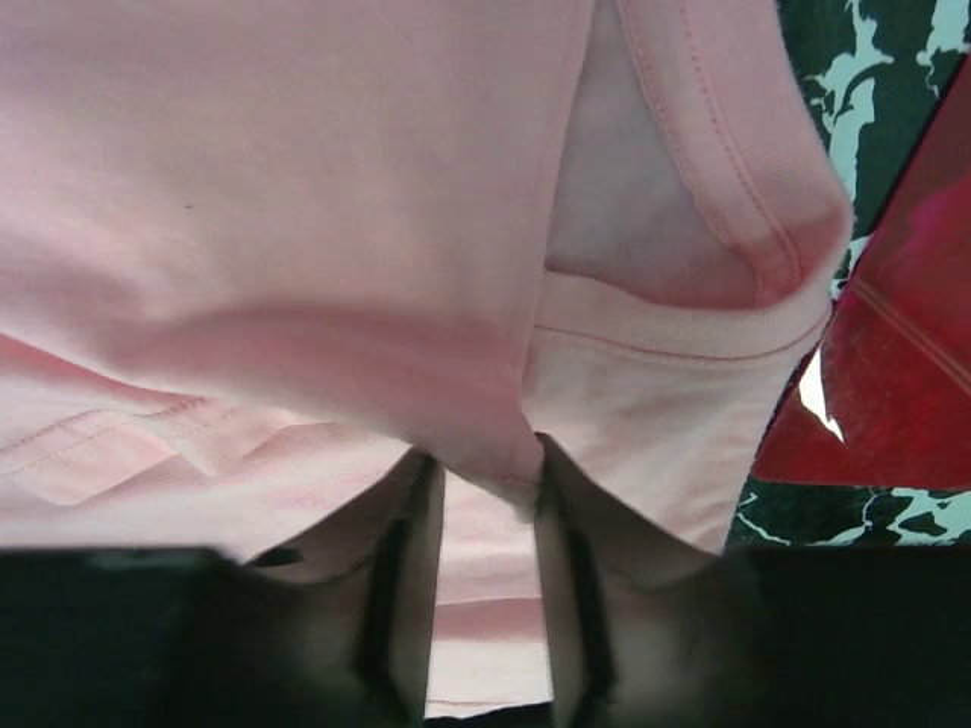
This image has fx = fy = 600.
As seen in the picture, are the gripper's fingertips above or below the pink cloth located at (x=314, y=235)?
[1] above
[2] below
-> [2]
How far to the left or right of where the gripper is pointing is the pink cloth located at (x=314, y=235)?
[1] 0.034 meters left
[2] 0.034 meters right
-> [1]
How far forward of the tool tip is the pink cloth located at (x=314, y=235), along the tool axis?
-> 0.016 meters.
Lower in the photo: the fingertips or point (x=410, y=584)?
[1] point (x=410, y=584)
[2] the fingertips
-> [1]
